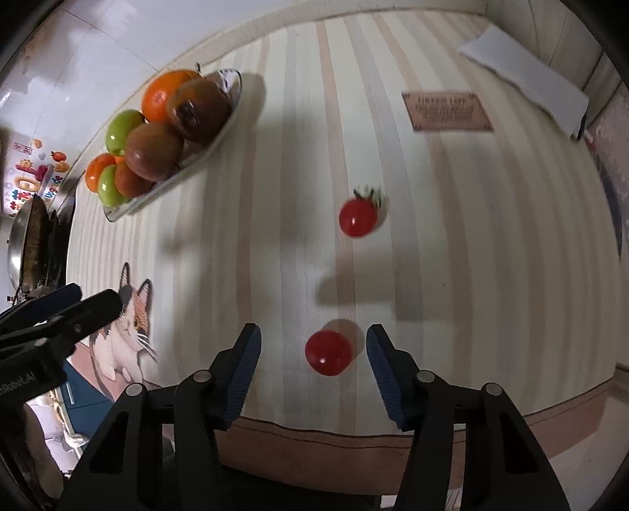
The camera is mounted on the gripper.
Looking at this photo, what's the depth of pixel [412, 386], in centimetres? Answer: 7.1 centimetres
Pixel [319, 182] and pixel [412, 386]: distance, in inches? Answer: 6.1 inches
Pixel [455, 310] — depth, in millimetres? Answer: 141 millimetres
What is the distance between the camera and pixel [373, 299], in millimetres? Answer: 159 millimetres
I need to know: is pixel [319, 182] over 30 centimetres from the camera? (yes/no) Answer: no
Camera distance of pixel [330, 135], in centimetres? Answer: 18.3 centimetres
